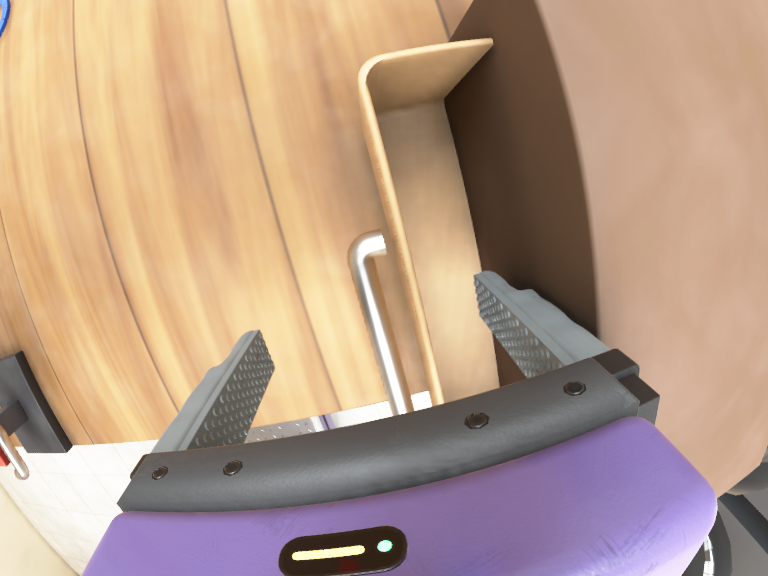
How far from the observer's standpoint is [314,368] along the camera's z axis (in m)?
0.262

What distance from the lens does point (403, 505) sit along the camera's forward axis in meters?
0.049

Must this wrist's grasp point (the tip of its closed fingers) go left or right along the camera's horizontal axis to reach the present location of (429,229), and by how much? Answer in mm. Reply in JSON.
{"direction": "right", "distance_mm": 35}

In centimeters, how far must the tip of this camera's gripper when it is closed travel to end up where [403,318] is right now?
7.3

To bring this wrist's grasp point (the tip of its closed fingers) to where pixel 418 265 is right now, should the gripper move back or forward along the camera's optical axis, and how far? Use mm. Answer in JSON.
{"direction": "forward", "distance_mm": 44}

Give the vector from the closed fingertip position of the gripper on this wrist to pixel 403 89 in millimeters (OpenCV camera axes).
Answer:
(16, -112, -27)

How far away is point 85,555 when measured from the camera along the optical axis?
151.3 cm

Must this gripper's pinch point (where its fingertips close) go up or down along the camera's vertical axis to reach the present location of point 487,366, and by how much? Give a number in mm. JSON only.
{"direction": "down", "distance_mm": 37}

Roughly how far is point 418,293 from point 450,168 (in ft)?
0.369

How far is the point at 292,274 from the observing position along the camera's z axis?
243mm

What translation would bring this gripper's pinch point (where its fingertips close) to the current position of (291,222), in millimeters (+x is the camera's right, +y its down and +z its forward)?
(-53, -61, 49)

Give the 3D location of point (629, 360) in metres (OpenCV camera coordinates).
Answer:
(0.063, 0.018, 0.079)

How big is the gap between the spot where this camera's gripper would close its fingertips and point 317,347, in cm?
8.7

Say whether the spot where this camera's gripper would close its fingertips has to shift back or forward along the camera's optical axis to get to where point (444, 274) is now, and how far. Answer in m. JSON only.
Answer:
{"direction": "forward", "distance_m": 0.046}

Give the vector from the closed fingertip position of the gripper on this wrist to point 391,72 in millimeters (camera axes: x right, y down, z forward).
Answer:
(10, -101, -59)

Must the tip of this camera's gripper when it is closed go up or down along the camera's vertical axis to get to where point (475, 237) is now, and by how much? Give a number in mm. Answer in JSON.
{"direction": "up", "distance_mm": 50}

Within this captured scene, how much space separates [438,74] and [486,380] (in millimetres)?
200

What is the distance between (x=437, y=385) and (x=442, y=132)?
14.7cm

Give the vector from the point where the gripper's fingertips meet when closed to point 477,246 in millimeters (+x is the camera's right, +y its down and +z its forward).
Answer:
(65, -44, 41)

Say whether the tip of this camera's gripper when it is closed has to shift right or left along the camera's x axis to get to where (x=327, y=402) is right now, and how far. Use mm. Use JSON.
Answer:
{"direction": "left", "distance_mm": 36}
